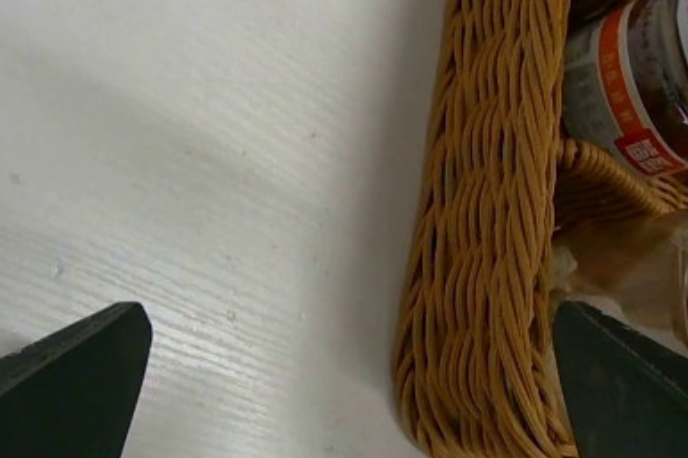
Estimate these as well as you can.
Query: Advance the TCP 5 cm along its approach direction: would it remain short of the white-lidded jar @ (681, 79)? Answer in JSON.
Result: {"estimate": true}
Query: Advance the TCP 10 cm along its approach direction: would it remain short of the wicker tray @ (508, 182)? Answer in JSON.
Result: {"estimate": false}
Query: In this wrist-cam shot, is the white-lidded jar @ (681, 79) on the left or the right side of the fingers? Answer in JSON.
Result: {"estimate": "right"}
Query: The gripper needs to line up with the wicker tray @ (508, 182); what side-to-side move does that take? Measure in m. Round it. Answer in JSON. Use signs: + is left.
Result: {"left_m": -0.05}
